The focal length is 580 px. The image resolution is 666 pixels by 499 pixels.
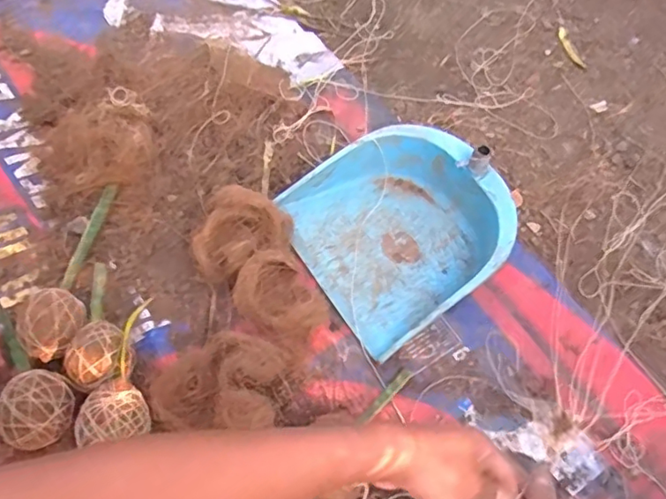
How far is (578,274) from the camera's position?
2.405ft

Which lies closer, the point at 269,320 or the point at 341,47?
the point at 269,320

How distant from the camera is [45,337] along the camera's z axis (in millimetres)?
607

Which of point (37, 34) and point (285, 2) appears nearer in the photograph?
point (37, 34)

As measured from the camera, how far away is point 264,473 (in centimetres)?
32.2

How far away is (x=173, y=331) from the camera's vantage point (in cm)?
66.3

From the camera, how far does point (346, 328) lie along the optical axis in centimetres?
68.5

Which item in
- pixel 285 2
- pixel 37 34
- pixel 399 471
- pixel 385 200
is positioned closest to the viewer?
pixel 399 471

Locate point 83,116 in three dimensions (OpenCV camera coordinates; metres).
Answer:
(-0.317, -0.169, 0.738)

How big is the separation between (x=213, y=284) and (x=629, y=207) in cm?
57.8

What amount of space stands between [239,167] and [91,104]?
0.667 feet

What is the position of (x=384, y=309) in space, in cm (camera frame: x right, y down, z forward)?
(6.0, 7.1, 68.0)

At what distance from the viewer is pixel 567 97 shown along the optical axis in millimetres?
923

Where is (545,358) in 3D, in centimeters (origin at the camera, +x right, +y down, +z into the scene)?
(24.7, 12.6, 66.6)

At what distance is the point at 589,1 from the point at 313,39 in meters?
0.544

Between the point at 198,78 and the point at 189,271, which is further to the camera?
the point at 198,78

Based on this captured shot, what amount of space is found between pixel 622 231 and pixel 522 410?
1.017ft

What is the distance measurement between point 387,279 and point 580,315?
237 millimetres

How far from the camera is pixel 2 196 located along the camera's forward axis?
76.9 cm

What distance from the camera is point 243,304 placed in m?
0.622

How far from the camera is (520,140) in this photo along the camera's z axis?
863mm

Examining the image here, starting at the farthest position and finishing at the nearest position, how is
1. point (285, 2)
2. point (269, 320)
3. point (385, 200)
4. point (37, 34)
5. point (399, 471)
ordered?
point (285, 2)
point (37, 34)
point (385, 200)
point (269, 320)
point (399, 471)

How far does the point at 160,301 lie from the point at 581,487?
50.4cm
